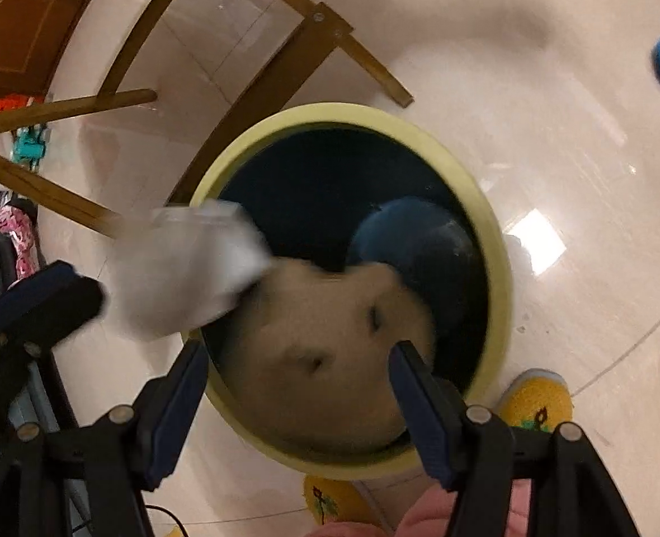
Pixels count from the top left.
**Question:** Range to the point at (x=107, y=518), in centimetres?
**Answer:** Close to 4.0 cm.

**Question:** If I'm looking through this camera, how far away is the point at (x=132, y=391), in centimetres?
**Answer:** That's 79.1 cm.

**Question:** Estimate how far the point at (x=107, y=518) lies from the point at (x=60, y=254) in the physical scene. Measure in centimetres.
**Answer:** About 144.3 cm apart.

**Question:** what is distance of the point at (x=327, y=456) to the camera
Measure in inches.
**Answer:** Roughly 8.0 in.

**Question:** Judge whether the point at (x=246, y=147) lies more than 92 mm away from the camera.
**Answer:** yes

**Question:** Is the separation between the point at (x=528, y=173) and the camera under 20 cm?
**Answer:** no

